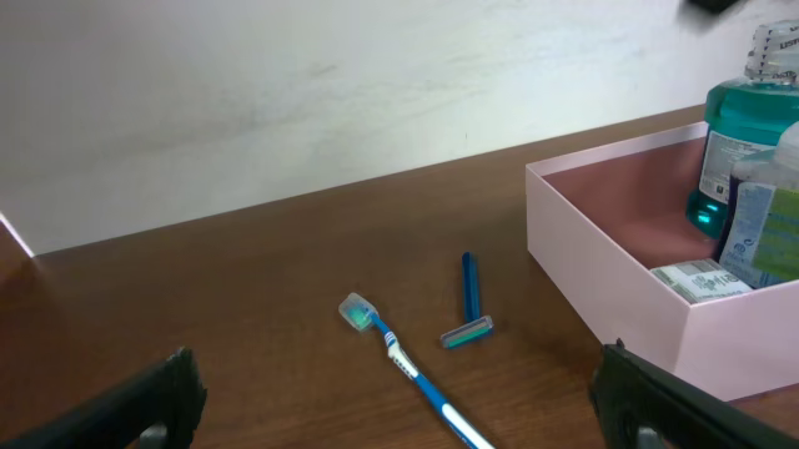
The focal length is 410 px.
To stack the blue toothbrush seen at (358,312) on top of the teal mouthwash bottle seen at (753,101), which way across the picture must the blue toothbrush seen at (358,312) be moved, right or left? Right
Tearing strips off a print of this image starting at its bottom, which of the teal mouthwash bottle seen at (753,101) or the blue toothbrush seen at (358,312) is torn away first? The blue toothbrush
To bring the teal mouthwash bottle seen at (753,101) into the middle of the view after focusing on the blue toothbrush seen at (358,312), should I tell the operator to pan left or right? Right
